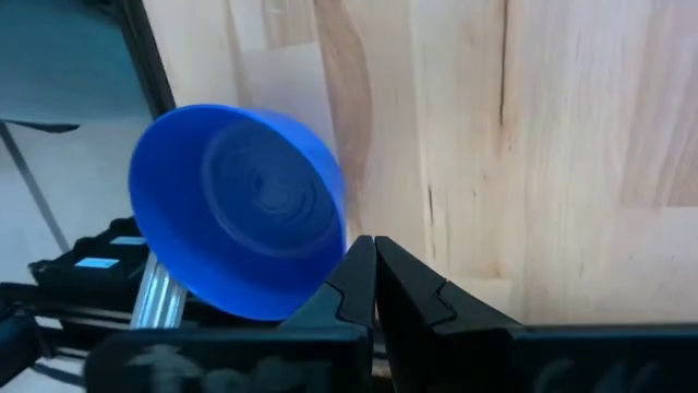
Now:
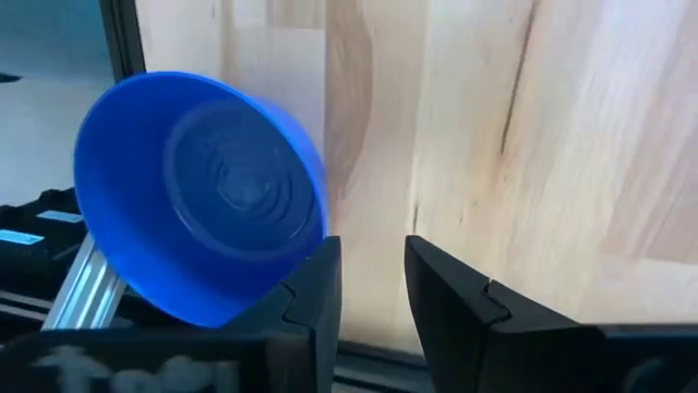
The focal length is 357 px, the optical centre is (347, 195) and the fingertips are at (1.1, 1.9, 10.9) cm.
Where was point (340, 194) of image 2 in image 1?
[358, 186]
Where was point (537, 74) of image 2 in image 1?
[522, 44]
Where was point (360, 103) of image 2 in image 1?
[361, 101]
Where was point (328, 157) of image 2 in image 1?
[341, 155]
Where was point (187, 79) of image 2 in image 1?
[207, 108]
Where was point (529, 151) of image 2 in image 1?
[528, 118]
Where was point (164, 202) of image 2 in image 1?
[207, 216]
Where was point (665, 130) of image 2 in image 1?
[664, 75]
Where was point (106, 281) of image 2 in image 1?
[171, 288]
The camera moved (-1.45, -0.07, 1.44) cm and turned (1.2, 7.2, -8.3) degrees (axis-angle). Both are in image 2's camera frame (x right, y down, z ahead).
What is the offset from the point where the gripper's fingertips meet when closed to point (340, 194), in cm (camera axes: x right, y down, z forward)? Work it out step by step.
In image 1: (358, 186)
Lens distortion: small
Corrected for the turn = (358, 186) rotated by (-1.2, -7.2, 8.3) degrees = (314, 192)
Shift in x = 314 − 340 = -26 px
Pixels from centre = 314 − 347 = -33 px
Depth = (focal length × move right − pixels from centre × move ahead) ÷ shift = (357 × (-1.45) − (-33) × 1.44) ÷ (-26) = (-517.65 − (-47.52)) ÷ (-26) = -470.13 ÷ (-26) = 18.1 cm
Right of the camera = (x − centre x) × depth ÷ focal length = (340 − 347) × 18.1 ÷ 357 = -0.4 cm
Down from the camera = (y − centre y) × depth ÷ focal length = (194 − 195) × 18.1 ÷ 357 = -0.1 cm
Offset = (right, down, depth) − fingertips = (-0.4, -0.1, 18.1) − (1.1, 1.9, 10.9) = (-1.5, -2.0, 7.2) cm
Between the fingers? no
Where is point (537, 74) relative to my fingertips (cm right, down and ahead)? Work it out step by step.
In image 1: (522, 44)
Lens distortion: small
Corrected for the turn = (522, 44) rotated by (-1.2, -7.2, 8.3) degrees = (486, 83)
Shift in x = 486 − 537 = -51 px
Pixels from centre = 486 − 347 = 139 px
Depth = (focal length × move right − pixels from centre × move ahead) ÷ shift = (357 × (-1.45) − 139 × 1.44) ÷ (-51) = (-517.65 − 200.16) ÷ (-51) = -717.81 ÷ (-51) = 14.1 cm
Right of the camera = (x − centre x) × depth ÷ focal length = (537 − 347) × 14.1 ÷ 357 = 7.5 cm
Down from the camera = (y − centre y) × depth ÷ focal length = (74 − 195) × 14.1 ÷ 357 = -4.8 cm
Offset = (right, down, depth) − fingertips = (7.5, -4.8, 14.1) − (1.1, 1.9, 10.9) = (6.4, -6.7, 3.2) cm
Between the fingers? no
